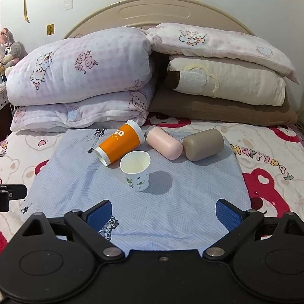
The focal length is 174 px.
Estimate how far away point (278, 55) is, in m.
0.475
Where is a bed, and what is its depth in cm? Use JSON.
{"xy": [282, 164], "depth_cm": 52.2}
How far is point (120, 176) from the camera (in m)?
0.456
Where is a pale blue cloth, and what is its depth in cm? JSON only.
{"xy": [165, 210], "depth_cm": 38.4}
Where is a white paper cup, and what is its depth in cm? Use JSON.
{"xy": [137, 173], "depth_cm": 36.3}
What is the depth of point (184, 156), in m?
0.511
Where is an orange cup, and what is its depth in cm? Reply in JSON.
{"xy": [118, 145], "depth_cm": 46.2}
